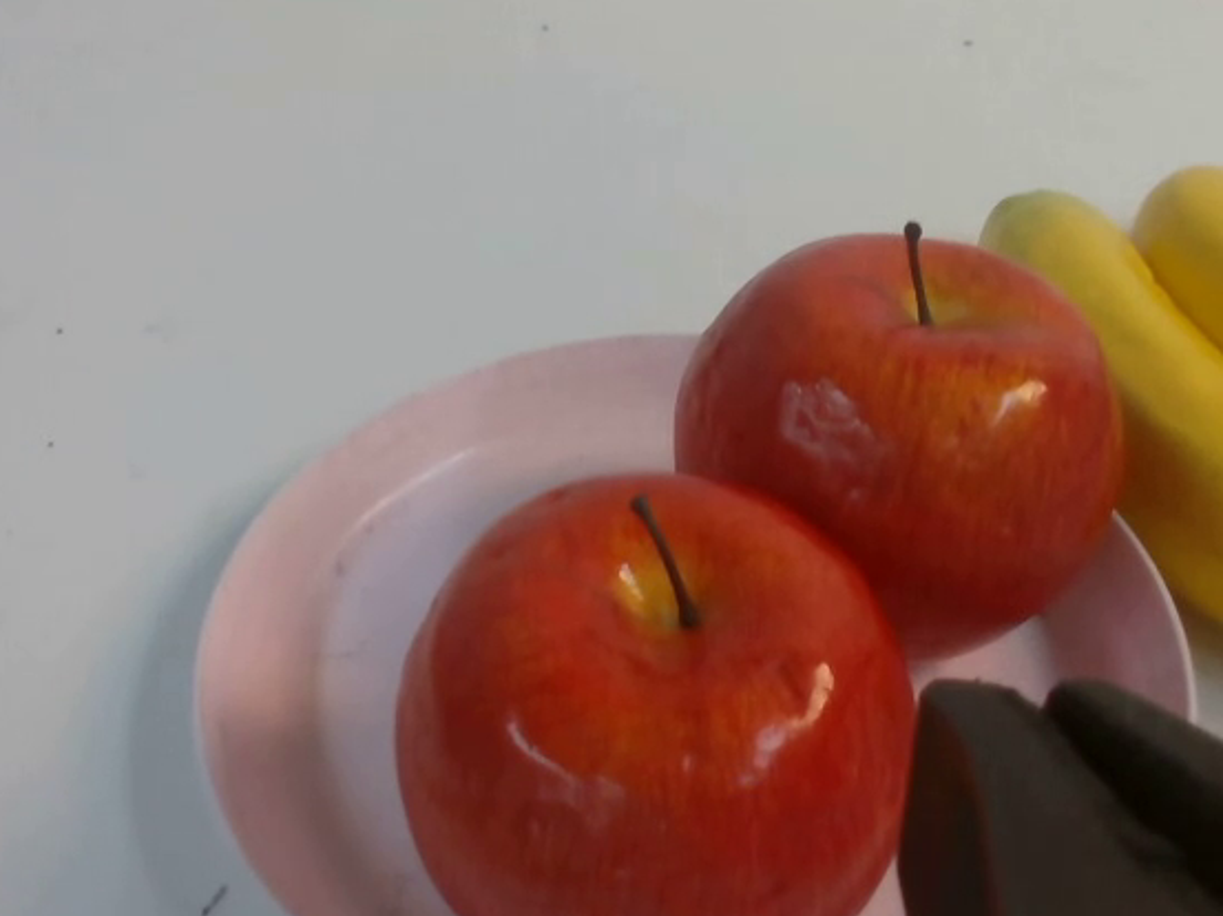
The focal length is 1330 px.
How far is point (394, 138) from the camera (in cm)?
47.4
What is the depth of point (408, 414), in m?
0.325
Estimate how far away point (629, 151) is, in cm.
44.9
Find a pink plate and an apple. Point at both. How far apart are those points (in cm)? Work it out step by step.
Pink plate: pixel (335, 569), depth ≈ 30.7 cm
Apple: pixel (921, 401), depth ≈ 22.2 cm
Gap across the image ≈ 11.3 cm
Depth gap = 30.7 − 22.2 = 8.5 cm
Distance = √(gap across the image² + depth gap²) = √(11.3² + 8.5²) = 14.1 cm
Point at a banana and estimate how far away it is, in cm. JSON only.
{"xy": [1166, 368], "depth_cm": 28.2}
